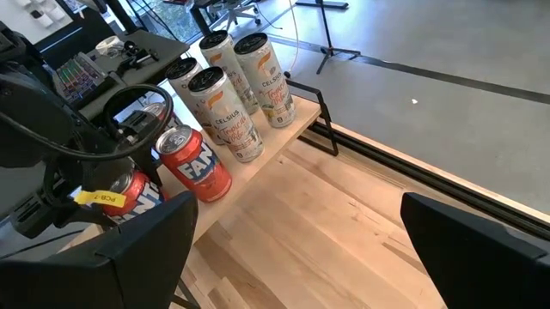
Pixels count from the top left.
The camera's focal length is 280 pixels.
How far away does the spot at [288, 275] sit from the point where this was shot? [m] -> approximately 0.48 m
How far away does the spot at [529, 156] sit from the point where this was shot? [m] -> approximately 1.33 m
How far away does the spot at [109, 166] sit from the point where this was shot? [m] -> approximately 0.31 m
